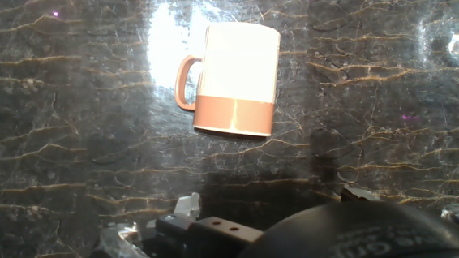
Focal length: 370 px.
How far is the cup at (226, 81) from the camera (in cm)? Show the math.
Actual size ~ 10.6 cm
Edges: (221, 132), (232, 22)
Size in the image = sqrt((232 - 221)**2 + (132 - 22)**2) = 111 px
Distance from the camera = focal length * actual size / size in the image = 370 * 10.6 / 111 = 35.3 cm
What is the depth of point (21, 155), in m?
0.426
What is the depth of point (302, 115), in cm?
42.4
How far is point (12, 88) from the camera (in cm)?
42.5
